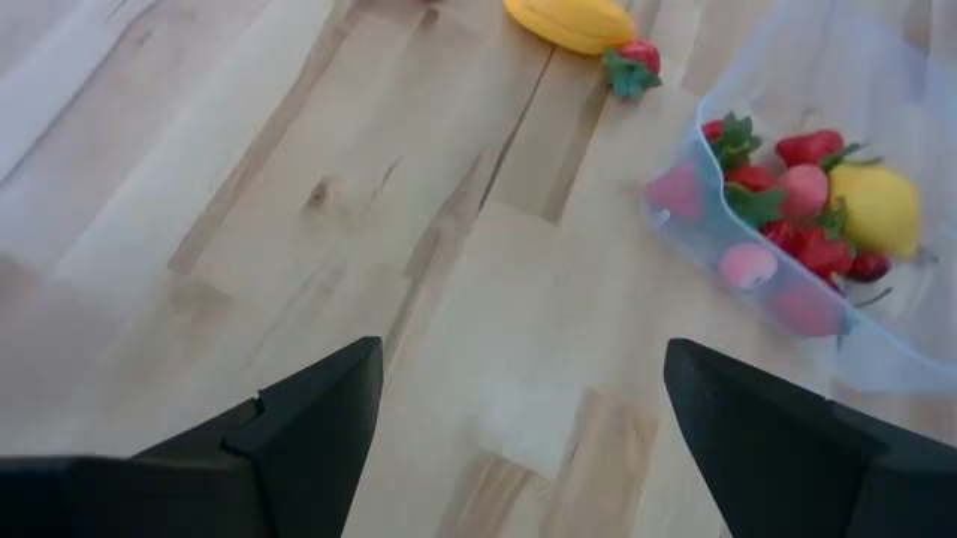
Q: Which half of the picture (right or left) would you mask so that the pink berry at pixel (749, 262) disappears?
A: right
Q: On which side of the pink berry, right or left as the camera sees it, should a brace go so it doesn't tip when the gripper pushes it sideways?
A: right
